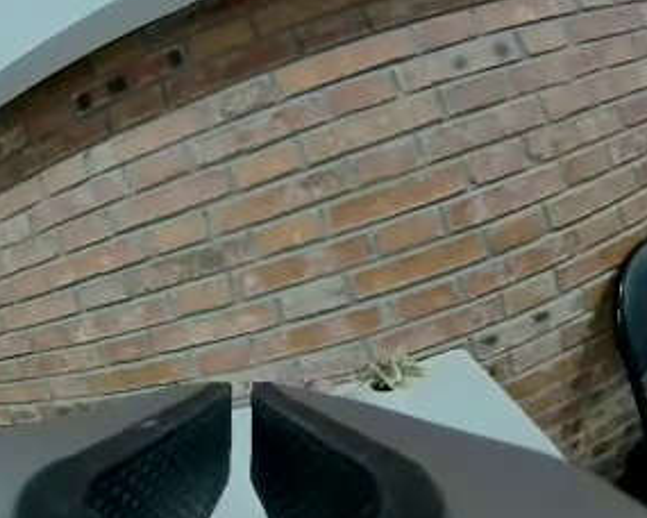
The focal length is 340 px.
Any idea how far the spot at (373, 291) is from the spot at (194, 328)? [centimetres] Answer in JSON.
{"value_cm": 33.0}
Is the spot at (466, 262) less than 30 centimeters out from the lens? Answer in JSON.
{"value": false}
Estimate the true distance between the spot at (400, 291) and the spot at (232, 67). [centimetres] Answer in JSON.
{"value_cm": 48.8}
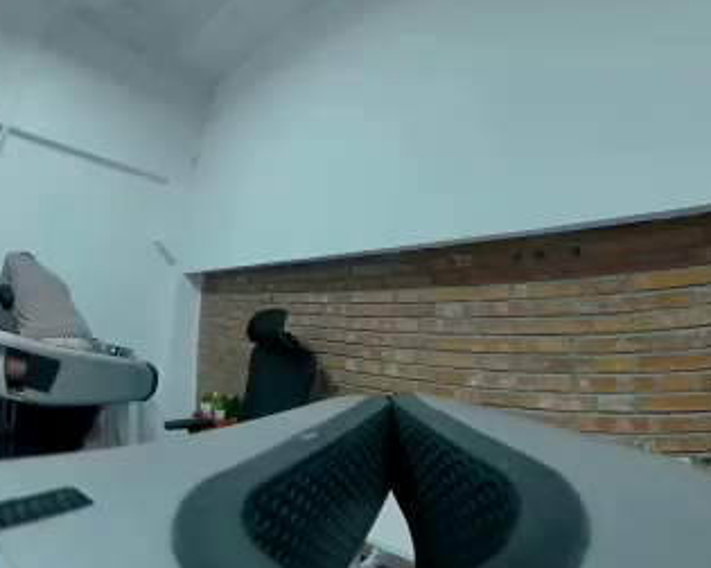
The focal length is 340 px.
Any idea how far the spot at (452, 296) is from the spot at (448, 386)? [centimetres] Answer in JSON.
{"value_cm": 35.2}
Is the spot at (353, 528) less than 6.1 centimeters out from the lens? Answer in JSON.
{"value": false}
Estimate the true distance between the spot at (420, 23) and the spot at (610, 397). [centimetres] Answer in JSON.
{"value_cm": 173.3}
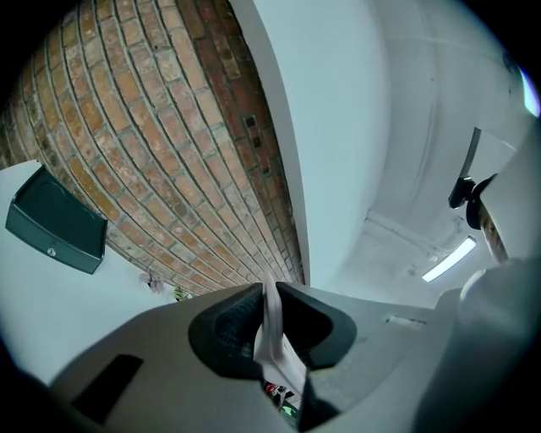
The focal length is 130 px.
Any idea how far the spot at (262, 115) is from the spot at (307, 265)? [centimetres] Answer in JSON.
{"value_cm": 116.8}
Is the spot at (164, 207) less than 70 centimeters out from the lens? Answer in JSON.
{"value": true}
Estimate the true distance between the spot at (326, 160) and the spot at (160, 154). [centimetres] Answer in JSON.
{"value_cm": 62.0}
